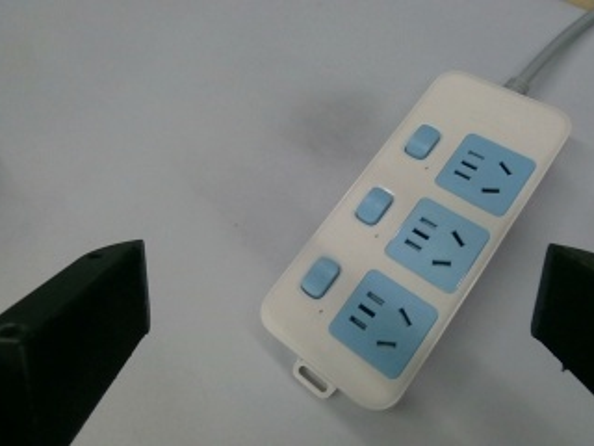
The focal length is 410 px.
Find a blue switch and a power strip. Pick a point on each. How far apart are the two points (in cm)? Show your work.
Blue switch: pixel (322, 274), depth: about 18.0 cm
Power strip: pixel (368, 292), depth: about 17.3 cm
Offset in the image plane: about 2.1 cm
Depth offset = 18.0 - 17.3 = 0.7 cm
Straight-line distance = sqrt(offset in the image plane^2 + depth offset^2) = sqrt(2.1^2 + 0.7^2) = 2.2 cm
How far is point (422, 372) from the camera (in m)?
0.183
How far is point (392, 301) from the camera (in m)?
0.170
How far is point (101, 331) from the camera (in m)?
0.075
